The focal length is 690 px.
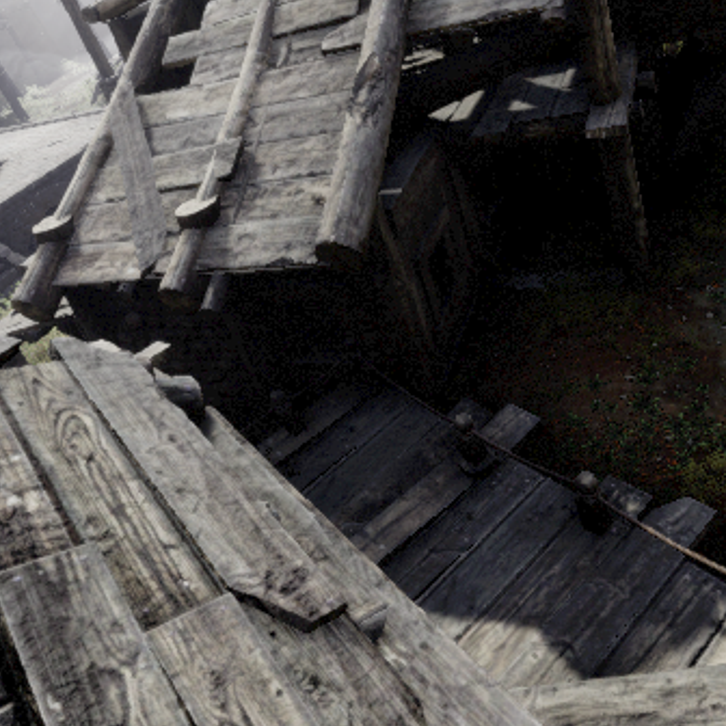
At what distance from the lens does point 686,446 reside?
7.36m

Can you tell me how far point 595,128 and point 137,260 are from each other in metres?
5.88

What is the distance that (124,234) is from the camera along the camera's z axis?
918cm

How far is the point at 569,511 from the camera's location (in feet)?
22.8

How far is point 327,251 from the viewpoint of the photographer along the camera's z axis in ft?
23.7

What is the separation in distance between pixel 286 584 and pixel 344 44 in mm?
7259

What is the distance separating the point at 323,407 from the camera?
9317 mm

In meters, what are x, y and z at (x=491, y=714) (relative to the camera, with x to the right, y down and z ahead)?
(0.50, 1.27, 2.82)

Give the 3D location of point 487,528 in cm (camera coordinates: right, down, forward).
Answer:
(126, 157, 714)

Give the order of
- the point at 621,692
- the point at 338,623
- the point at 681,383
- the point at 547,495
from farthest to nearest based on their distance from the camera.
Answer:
1. the point at 681,383
2. the point at 547,495
3. the point at 621,692
4. the point at 338,623

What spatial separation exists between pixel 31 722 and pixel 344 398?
681cm

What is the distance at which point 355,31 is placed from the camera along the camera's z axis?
846 centimetres

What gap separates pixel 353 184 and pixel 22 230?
1382 cm

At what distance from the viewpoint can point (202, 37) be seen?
1012cm

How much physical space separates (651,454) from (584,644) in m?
2.35

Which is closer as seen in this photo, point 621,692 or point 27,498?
point 27,498

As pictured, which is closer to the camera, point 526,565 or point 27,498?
point 27,498

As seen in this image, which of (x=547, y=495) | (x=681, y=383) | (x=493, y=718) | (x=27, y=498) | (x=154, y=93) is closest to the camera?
(x=493, y=718)

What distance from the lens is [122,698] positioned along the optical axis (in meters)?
2.64

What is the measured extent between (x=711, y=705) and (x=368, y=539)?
10.9 ft

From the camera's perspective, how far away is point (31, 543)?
3.23 metres

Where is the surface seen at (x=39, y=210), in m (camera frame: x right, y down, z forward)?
(-8.31, -4.08, 18.44)
